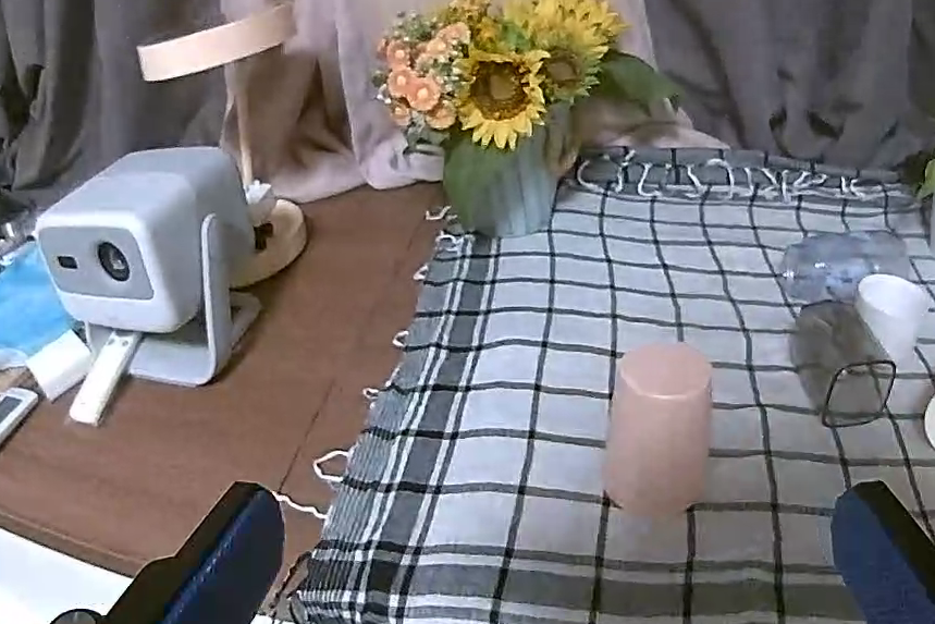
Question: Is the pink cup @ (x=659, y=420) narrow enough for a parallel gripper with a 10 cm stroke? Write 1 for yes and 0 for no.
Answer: 1

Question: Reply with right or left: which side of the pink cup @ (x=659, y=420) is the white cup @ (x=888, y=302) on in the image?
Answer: Right.

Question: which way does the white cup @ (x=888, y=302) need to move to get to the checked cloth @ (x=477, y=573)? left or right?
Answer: Left.

